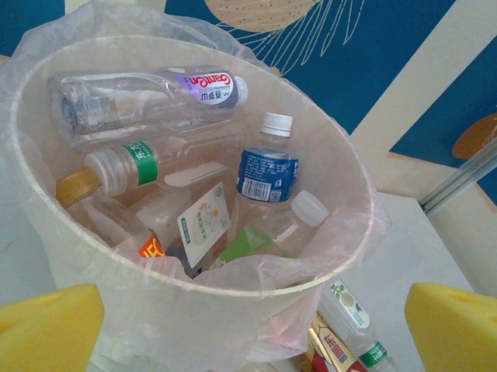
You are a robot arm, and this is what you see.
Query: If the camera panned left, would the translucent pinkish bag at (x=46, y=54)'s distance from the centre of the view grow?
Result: no
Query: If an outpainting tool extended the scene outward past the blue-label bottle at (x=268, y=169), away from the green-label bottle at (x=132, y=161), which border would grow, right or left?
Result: right
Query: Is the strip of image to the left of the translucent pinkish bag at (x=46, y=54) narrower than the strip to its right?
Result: yes
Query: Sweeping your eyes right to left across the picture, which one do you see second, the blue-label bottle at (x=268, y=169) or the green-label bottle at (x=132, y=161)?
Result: the green-label bottle
